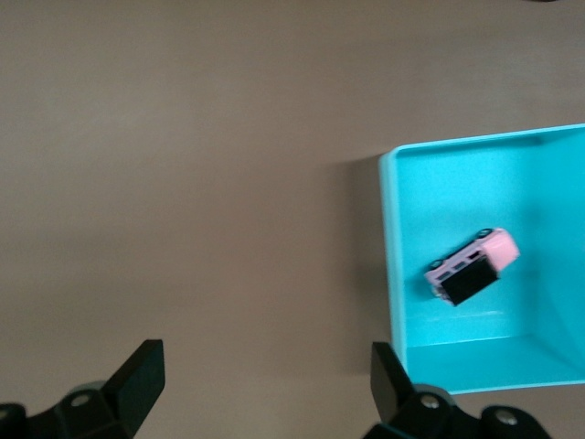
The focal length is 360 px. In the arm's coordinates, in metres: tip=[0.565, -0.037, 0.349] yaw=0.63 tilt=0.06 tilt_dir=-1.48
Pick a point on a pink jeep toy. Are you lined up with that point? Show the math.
Pink jeep toy: pixel (473, 269)
Going straight down, the gripper lands at: (292, 220)
Gap right in the image ≈ 0.242 m
Gap up in the image ≈ -0.060 m
Image right, in the arm's axes = (cos(yaw), sin(yaw)) = (cos(0.63), sin(0.63)) = (0.808, 0.589)
Image up, in the arm's axes = (-sin(yaw), cos(yaw)) = (-0.589, 0.808)
Move = gap right × image right + gap up × image up = 0.242 × (0.808, 0.589) + (-0.060) × (-0.589, 0.808) = (0.231, 0.094) m
Target = tip + move = (0.565, -0.037) + (0.231, 0.094) = (0.796, 0.057) m
Length of the move = √(0.231² + 0.094²) = 0.249 m
Lined up (within 0.02 m)? 0.249 ≥ 0.02, so no
